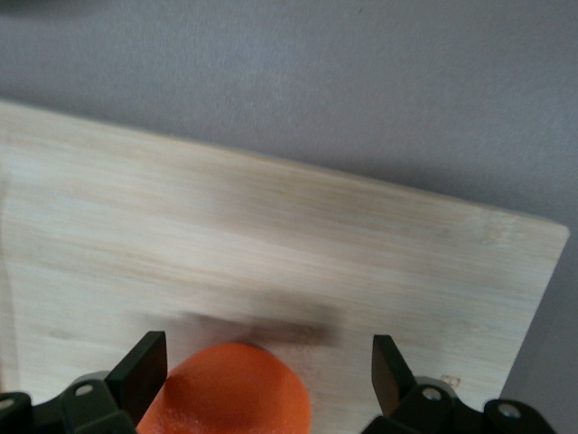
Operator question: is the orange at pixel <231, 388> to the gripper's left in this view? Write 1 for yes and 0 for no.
1
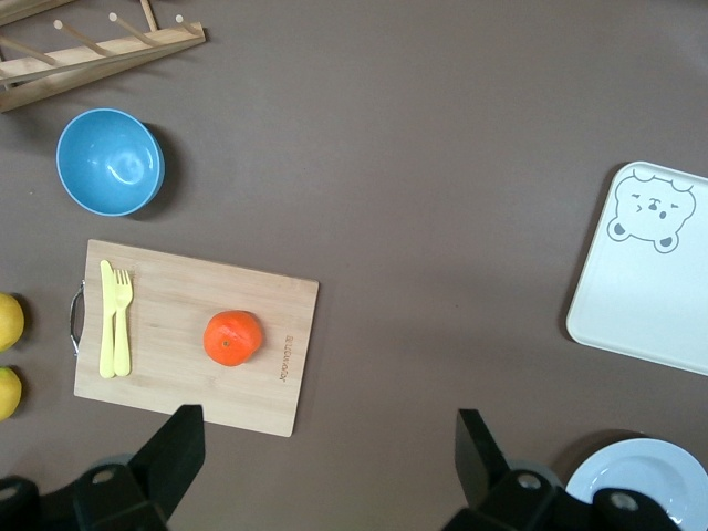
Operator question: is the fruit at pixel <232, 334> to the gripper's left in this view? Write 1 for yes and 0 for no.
1
